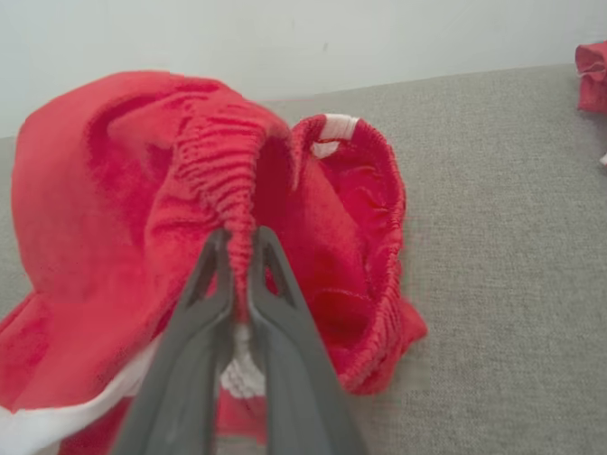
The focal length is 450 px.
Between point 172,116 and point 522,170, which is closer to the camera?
point 172,116

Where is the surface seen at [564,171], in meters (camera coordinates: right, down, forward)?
(0.139, -0.030, 0.249)

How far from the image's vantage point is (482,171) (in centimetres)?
26.2

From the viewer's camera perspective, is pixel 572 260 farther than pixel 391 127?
No

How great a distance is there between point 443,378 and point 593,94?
0.208m

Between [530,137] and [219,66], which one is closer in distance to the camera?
[530,137]

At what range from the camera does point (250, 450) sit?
16.6 centimetres

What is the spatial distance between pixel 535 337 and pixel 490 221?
6.9cm

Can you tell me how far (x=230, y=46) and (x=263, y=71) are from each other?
52mm

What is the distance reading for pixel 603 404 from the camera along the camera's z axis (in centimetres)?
15.7

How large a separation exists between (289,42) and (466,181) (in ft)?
1.214

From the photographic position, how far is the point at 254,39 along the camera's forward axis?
55.1cm

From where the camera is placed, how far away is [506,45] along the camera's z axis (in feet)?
1.667

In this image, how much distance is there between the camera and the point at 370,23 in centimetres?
51.8

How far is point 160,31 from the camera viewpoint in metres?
0.565

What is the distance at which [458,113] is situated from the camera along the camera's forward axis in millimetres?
325

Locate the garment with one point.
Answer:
[112, 213]

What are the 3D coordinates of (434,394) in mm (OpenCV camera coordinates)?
(49, 62, 169)
